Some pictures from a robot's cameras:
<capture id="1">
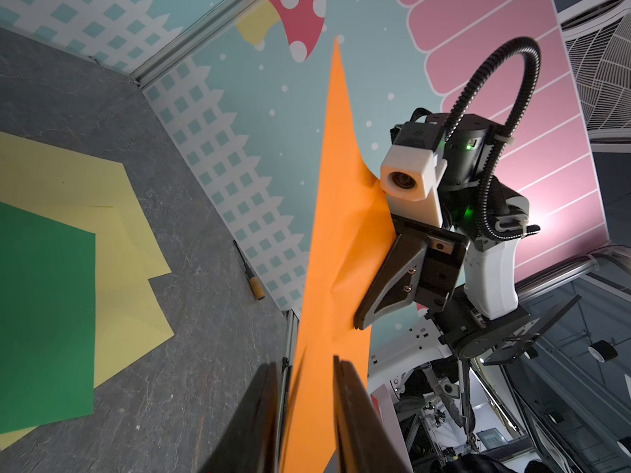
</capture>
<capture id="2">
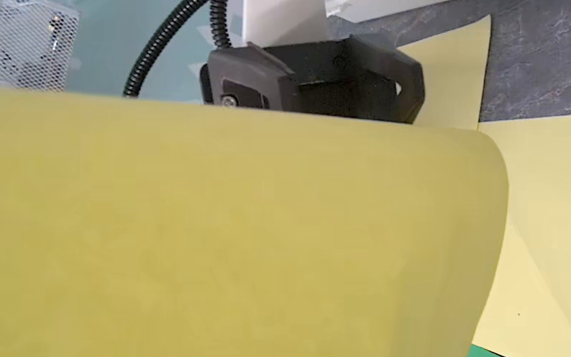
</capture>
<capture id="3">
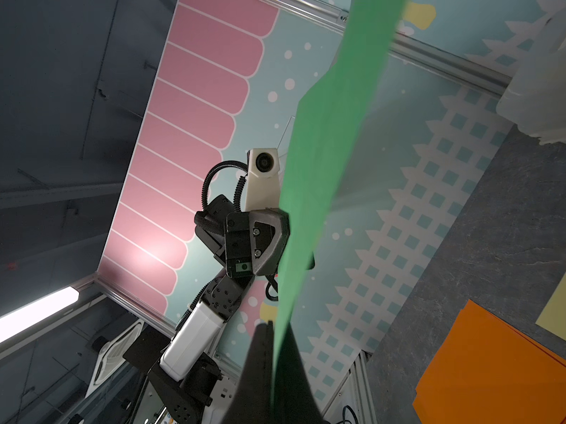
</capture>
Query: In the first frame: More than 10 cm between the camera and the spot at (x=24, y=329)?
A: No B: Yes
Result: B
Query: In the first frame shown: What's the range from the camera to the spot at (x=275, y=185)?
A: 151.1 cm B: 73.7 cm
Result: B
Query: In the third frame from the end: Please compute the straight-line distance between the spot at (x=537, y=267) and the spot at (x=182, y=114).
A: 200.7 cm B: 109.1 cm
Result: B
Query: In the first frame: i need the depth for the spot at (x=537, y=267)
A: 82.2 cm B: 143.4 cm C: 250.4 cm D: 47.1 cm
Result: A
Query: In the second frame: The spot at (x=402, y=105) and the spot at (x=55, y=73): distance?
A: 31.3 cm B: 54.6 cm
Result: B
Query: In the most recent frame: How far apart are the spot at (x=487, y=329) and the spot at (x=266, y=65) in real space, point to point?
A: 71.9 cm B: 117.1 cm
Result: A
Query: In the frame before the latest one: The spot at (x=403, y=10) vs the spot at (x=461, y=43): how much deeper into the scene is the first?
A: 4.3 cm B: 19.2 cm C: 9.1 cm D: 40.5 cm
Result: C
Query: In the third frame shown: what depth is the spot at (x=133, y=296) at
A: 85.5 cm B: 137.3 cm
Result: A
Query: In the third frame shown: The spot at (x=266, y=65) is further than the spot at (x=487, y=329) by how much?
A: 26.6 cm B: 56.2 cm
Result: A
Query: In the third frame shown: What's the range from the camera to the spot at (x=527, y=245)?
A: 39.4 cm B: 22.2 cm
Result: A
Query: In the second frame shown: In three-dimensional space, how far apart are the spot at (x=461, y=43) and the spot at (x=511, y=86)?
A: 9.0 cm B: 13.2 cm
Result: A
